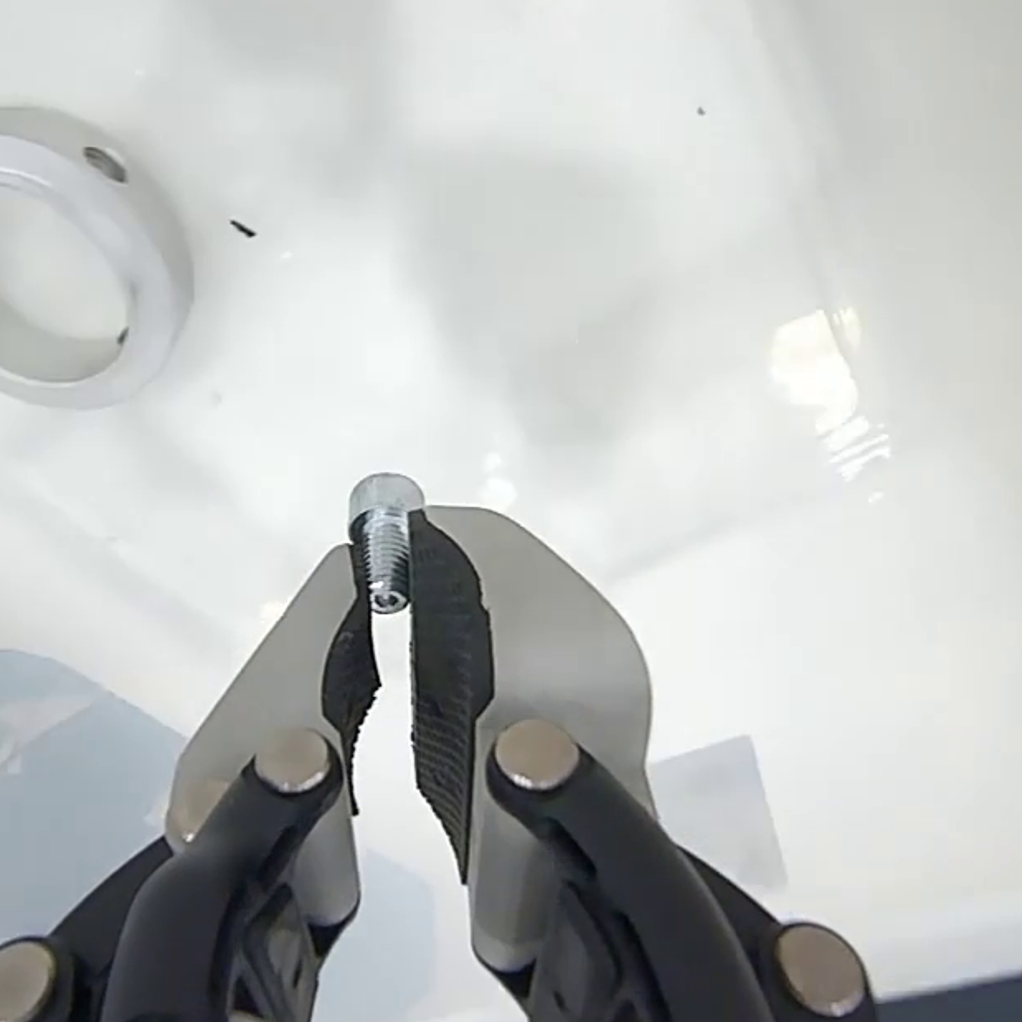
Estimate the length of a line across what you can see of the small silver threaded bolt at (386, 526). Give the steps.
Actual size ≈ 2.3 cm
Edges: (386, 474), (386, 616)
Apparent size = 616 - 474 = 142 px
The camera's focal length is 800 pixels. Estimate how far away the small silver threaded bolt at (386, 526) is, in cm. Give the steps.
Depth = focal length · actual size / apparent size = 800 · 2.3 / 142 = 13.0 cm
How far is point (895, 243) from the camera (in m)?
0.137
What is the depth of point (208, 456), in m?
0.175
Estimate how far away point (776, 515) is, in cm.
18.2
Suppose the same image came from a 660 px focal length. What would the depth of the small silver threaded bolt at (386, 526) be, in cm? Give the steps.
Depth = focal length · actual size / apparent size = 660 · 2.3 / 142 = 10.7 cm
